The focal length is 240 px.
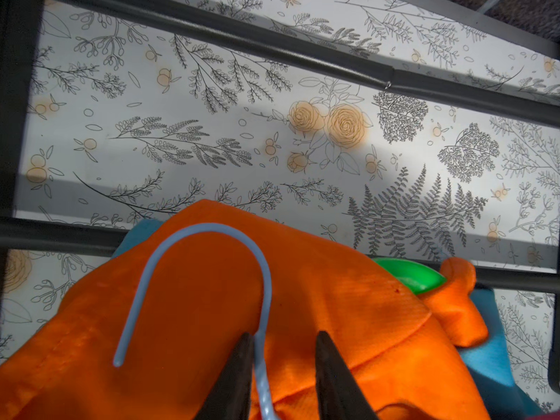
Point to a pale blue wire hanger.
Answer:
(210, 228)

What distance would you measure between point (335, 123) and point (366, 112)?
3.4cm

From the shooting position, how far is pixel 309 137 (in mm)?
214

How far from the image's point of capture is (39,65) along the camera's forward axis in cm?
17.7

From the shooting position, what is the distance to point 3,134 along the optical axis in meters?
0.161

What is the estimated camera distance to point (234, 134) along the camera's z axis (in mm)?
202

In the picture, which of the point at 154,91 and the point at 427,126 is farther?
the point at 427,126

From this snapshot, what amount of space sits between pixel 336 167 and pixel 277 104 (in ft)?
0.246

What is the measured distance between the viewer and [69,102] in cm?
18.0

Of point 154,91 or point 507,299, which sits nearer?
point 154,91

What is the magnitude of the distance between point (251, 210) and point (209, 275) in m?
0.103

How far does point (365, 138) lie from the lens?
0.735ft

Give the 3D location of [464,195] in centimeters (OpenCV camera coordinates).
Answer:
(19.2, -1.5, 24.4)

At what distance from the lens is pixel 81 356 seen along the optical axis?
0.093 metres

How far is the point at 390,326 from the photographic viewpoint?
0.329 feet

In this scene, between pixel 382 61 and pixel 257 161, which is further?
pixel 382 61

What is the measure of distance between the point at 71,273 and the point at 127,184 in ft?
0.244

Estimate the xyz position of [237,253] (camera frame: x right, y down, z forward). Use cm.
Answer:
(-2.0, 1.9, 10.9)
